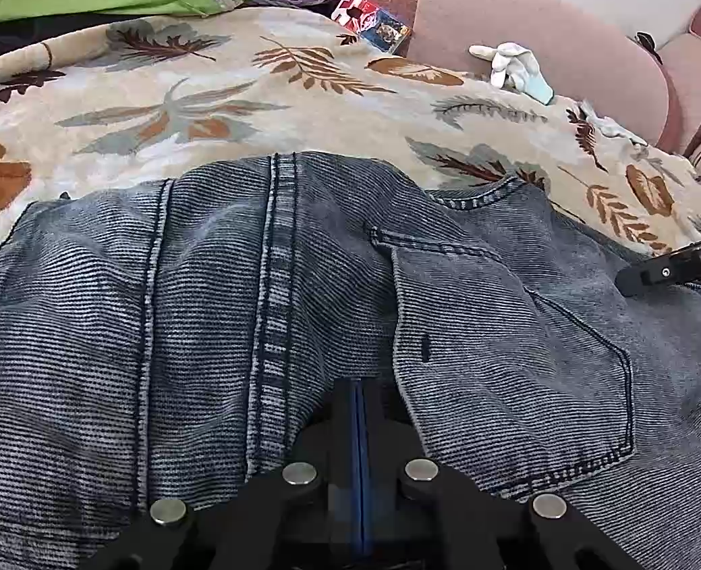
### what depth is the white glove at (511, 63) at
A rough figure will do.
~58 centimetres

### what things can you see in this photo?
striped denim garment, leaf-print blanket, white glove, small colourful box, pink cushioned furniture, black gripper

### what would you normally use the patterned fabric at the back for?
it's normally used to keep someone warm on a bed or sofa.

### what is distance between the spot at (27, 365) and the leaf-patterned blanket at (210, 103)
A rough figure will do.
~27 centimetres

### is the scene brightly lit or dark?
fairly bright, evenly lit

### Which of these two is further from the camera: the leaf-patterned blanket at (210, 103), the spot at (253, 366)?
the leaf-patterned blanket at (210, 103)

### Give the depth of the small colourful box at (372, 19) relative to the camera. A rough figure will do.
~54 centimetres

